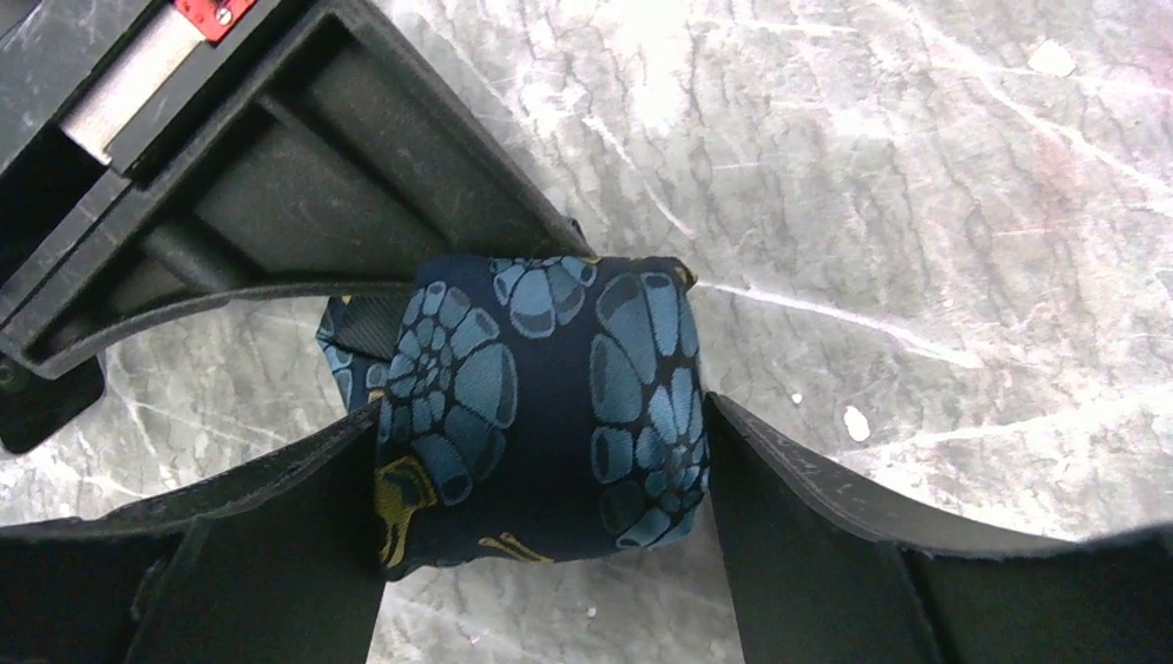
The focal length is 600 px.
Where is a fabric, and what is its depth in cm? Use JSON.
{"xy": [544, 469], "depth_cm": 10.8}
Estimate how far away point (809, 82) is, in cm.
16.1
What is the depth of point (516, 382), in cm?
10.9
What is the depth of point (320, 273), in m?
0.133
